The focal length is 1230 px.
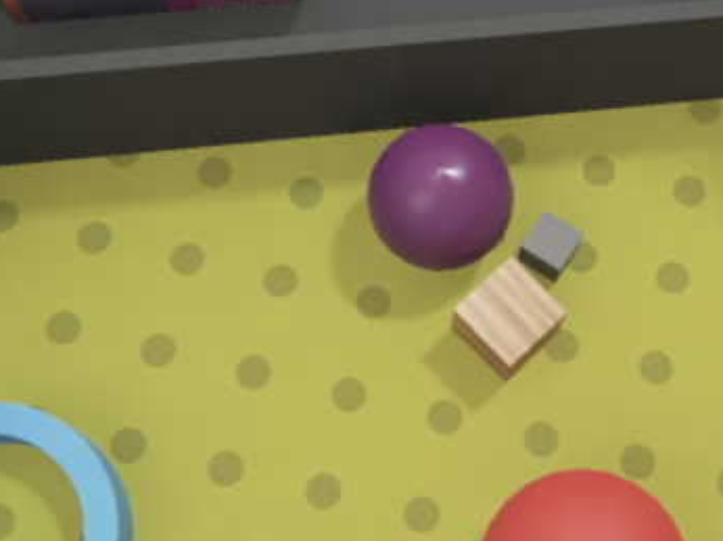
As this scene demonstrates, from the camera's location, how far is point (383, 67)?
1.501ft

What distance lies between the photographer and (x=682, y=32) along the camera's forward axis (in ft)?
1.470

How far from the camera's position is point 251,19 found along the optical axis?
1.730ft

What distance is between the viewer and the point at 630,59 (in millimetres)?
467

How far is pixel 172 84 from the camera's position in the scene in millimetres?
458
